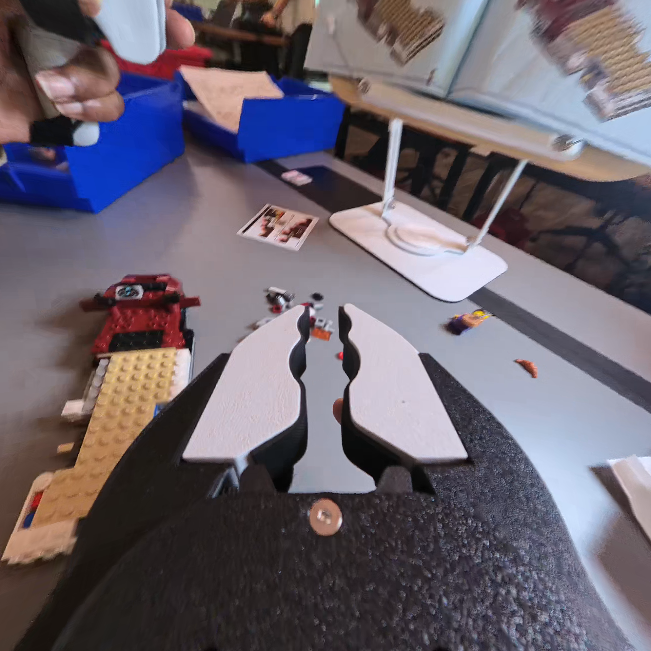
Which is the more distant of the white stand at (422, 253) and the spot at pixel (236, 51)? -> the spot at pixel (236, 51)
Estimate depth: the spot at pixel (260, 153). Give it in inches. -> 20.7 in
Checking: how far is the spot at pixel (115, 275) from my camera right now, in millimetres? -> 269 mm
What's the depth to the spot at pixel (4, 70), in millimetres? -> 158 mm
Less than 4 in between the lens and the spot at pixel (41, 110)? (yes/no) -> no
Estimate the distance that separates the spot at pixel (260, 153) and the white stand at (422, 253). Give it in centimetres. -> 38.2 cm
